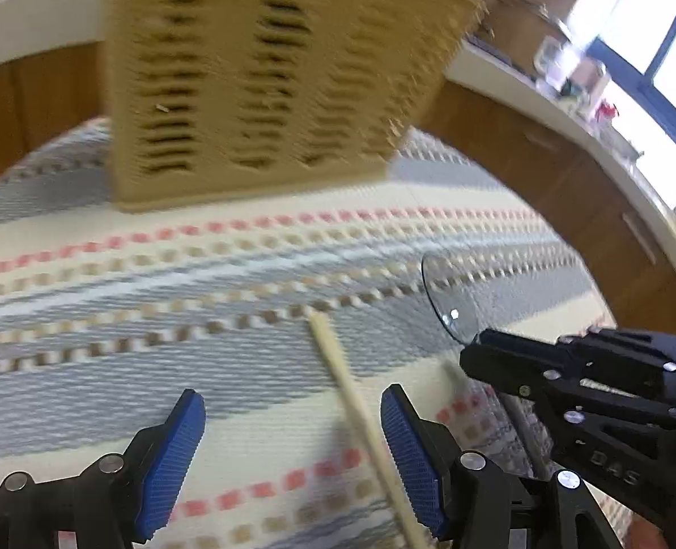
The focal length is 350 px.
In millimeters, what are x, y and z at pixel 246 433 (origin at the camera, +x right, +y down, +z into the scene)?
(-34, 60, 118)

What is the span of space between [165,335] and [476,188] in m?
0.280

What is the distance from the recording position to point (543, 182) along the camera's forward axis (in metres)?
0.763

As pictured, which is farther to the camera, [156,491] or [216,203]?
[216,203]

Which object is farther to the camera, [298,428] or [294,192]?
[294,192]

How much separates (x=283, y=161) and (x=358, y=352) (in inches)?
4.23

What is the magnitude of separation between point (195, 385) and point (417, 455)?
87mm

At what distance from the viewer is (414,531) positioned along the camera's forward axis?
116 mm

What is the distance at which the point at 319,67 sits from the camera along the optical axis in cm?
14.0

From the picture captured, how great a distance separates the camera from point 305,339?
15.1cm

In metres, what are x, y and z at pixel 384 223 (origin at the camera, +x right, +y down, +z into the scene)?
(0.029, -0.032, 0.216)

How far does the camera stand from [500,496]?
6.1 cm

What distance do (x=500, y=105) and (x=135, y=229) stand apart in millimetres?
525

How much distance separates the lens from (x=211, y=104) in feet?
0.433

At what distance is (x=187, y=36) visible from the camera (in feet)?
0.329

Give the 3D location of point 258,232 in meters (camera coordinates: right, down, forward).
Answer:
(-0.041, -0.022, 0.177)

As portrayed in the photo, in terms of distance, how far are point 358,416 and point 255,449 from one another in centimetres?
4.6

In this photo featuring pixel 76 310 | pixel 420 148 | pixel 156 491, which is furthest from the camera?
pixel 420 148

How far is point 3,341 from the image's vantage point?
95 mm

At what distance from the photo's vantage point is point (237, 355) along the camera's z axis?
0.135 m

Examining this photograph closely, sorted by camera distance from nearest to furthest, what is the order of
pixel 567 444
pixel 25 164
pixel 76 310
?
1. pixel 567 444
2. pixel 76 310
3. pixel 25 164

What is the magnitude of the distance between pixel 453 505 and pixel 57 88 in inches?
12.64

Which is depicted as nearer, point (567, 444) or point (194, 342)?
point (567, 444)
